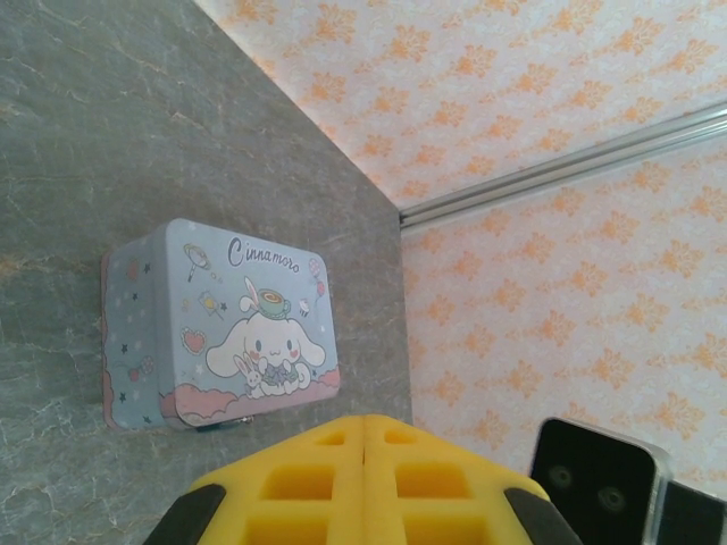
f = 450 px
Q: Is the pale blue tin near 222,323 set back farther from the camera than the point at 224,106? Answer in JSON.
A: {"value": false}
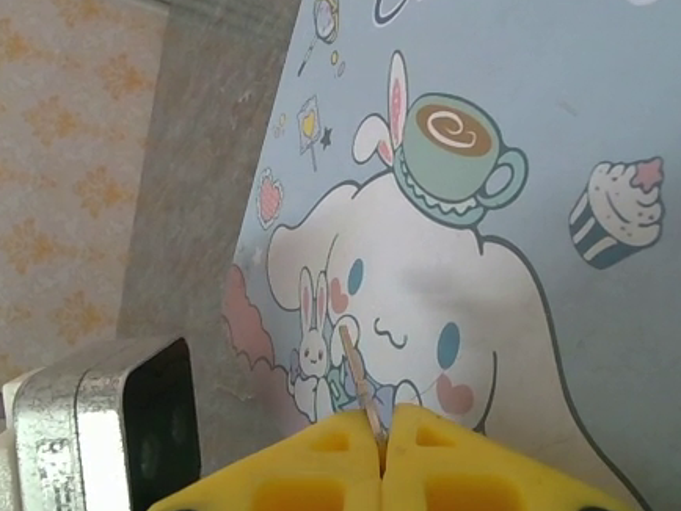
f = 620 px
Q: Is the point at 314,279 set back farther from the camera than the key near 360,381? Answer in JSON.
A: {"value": true}
